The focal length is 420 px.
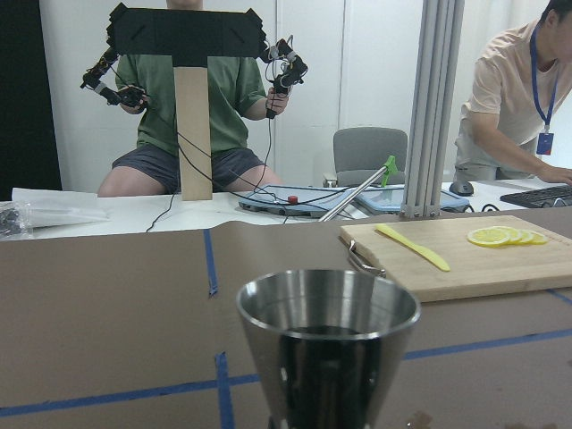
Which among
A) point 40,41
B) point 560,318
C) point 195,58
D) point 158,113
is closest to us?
point 560,318

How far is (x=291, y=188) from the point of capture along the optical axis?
4.346 ft

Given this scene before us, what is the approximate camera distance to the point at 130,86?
1447mm

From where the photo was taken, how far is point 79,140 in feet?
7.662

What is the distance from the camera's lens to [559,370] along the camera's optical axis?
359 mm

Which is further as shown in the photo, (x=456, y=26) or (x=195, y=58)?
(x=195, y=58)

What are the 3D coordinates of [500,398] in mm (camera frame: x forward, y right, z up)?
(326, 169, -143)

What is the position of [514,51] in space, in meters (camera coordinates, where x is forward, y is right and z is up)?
(1.441, 0.793, 0.576)

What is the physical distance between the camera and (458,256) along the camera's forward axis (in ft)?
1.836

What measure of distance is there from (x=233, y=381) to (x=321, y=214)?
0.790 m

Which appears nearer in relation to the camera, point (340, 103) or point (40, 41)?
point (40, 41)

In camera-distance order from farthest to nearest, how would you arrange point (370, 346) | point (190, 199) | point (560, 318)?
1. point (190, 199)
2. point (560, 318)
3. point (370, 346)

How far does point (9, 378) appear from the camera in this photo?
1.132ft

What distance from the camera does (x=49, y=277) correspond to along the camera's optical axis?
52.7 centimetres

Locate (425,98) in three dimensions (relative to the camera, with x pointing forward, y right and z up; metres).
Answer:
(0.710, 0.238, 0.202)

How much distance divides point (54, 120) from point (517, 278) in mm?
2430

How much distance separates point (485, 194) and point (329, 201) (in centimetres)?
58.7

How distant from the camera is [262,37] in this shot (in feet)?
3.987

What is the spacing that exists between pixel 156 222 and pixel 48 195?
10.79 inches

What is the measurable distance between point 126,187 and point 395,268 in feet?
3.627

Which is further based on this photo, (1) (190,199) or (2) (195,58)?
(1) (190,199)

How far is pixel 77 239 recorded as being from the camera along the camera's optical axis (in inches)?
25.87

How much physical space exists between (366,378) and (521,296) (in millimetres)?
394
